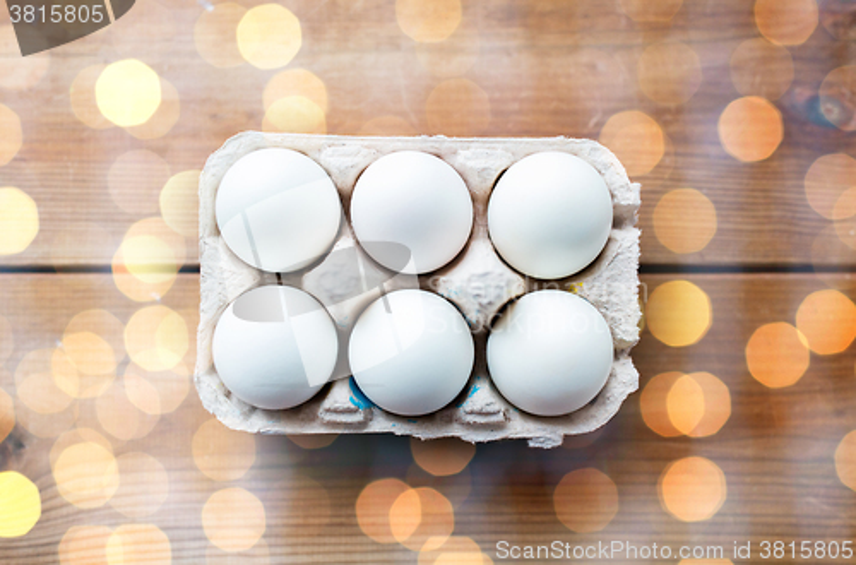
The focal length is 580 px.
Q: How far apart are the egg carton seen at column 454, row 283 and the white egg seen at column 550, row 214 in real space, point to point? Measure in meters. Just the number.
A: 0.043
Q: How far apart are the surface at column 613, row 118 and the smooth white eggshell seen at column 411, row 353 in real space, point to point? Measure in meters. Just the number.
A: 0.149
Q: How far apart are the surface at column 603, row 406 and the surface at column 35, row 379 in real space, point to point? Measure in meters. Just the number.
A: 0.243
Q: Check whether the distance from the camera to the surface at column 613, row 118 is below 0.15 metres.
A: no
